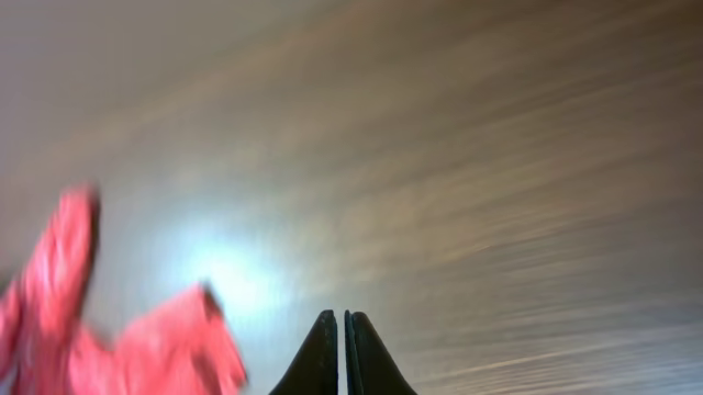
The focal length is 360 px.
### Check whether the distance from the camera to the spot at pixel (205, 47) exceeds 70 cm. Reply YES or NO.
NO

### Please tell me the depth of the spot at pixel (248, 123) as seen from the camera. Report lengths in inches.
20.9 in

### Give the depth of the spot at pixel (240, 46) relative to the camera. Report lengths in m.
0.529 m

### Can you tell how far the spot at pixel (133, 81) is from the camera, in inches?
21.2 in

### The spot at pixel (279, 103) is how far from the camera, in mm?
520 mm

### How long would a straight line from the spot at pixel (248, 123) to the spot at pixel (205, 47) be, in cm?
12.3 cm

